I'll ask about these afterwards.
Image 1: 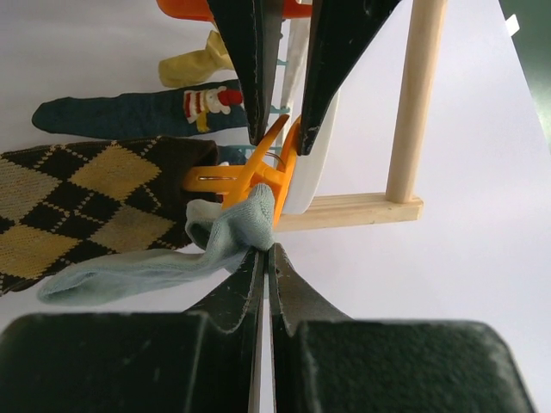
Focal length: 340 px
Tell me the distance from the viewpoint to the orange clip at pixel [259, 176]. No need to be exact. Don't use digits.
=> one hundred forty-five millimetres
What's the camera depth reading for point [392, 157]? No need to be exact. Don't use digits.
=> three hundred fifty-two millimetres
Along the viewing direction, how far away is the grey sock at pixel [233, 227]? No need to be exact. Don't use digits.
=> one hundred twenty-nine millimetres
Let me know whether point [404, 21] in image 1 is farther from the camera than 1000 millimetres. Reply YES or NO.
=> NO
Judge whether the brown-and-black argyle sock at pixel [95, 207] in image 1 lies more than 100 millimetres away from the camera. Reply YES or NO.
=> YES
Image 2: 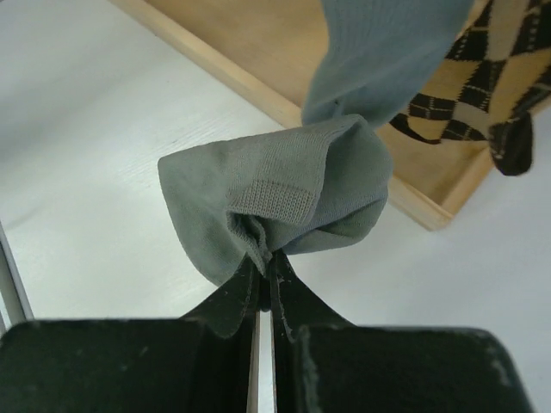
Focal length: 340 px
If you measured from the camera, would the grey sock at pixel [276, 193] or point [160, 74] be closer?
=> the grey sock at pixel [276, 193]
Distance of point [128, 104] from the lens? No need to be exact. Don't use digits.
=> four hundred sixty-two millimetres
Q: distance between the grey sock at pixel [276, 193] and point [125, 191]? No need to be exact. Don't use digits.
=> three hundred eighty-eight millimetres
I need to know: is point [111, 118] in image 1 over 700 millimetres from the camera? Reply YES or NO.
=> NO
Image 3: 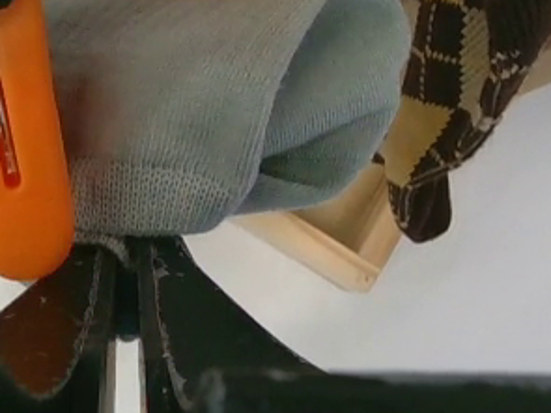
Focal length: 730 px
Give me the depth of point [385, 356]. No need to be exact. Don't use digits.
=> four hundred seventy-nine millimetres
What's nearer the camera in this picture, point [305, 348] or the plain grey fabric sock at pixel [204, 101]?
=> the plain grey fabric sock at pixel [204, 101]
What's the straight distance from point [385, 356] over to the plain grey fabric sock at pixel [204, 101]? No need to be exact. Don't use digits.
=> three hundred eighty-eight millimetres
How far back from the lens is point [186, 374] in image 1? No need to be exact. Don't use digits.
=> thirty millimetres
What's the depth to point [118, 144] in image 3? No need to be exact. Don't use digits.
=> one hundred sixteen millimetres
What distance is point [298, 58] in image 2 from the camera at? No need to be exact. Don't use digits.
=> four hundred twenty-nine millimetres
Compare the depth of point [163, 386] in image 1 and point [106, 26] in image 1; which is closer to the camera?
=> point [163, 386] in image 1
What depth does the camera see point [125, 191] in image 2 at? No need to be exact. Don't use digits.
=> four hundred forty-six millimetres
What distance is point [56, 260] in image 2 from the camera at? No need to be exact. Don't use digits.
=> four hundred forty-eight millimetres
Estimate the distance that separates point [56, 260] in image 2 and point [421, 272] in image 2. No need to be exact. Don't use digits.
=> four hundred sixty-five millimetres
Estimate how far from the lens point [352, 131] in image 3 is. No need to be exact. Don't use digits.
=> one hundred forty millimetres
